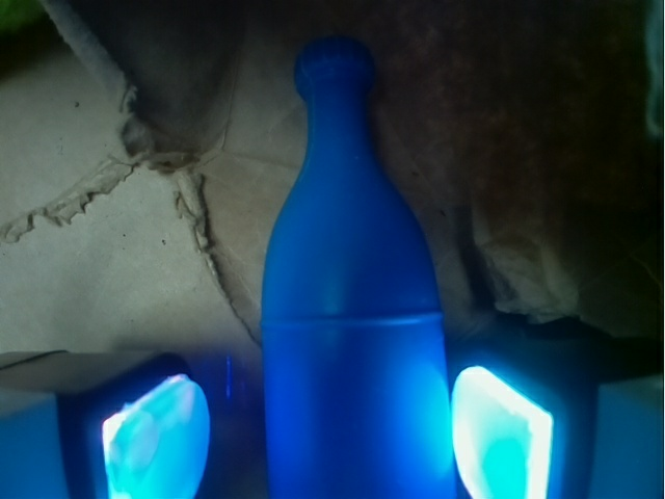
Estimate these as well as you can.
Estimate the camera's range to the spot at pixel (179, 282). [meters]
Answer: 0.080m
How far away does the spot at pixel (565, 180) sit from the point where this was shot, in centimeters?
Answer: 8.5cm
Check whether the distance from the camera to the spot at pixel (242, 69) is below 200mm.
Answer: yes
